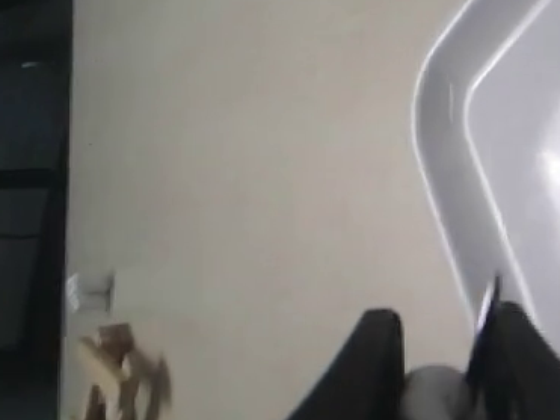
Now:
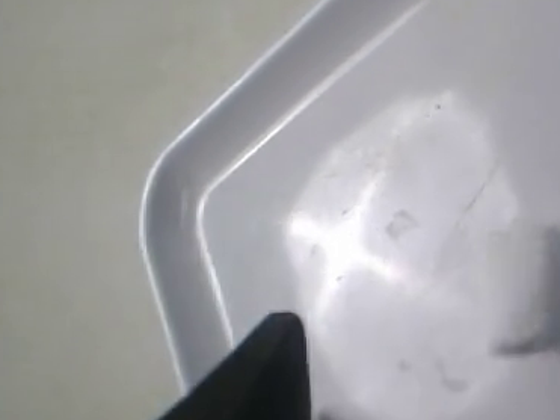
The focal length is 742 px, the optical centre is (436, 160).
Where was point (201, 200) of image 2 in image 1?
[467, 95]
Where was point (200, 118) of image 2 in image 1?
[460, 12]
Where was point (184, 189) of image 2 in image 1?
[450, 89]
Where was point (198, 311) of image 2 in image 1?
[471, 208]
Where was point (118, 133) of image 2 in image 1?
[385, 49]
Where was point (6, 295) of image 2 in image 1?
[301, 215]
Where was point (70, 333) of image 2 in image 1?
[356, 243]
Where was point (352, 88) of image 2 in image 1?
out of view
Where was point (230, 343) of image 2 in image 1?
[504, 238]
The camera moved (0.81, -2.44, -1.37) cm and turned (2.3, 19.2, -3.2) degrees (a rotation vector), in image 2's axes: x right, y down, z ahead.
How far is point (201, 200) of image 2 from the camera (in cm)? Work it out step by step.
Same point in image 1: (467, 95)
Lens distortion: small
With the camera's turn undone = (467, 95) rotated by (-2.3, -19.2, 3.2) degrees = (215, 118)
Disparity in y = 118 - 200 = -82 px
Pixels from centre = 118 - 160 = -42 px
Depth = (focal length * move down - pixels from centre * move ahead) / disparity = (742 * (-2.44) - (-42) * (-1.37)) / (-82) = (-1810.48 - 57.54) / (-82) = -1868.02 / (-82) = 22.8 cm
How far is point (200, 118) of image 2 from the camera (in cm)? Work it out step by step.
Same point in image 1: (460, 12)
Lens distortion: small
With the camera's turn undone = (460, 12) rotated by (-2.3, -19.2, 3.2) degrees = (213, 32)
Disparity in y = 32 - 118 = -86 px
Pixels from centre = 32 - 160 = -128 px
Depth = (focal length * move down - pixels from centre * move ahead) / disparity = (742 * (-2.44) - (-128) * (-1.37)) / (-86) = (-1810.48 - 175.36) / (-86) = -1985.84 / (-86) = 23.1 cm
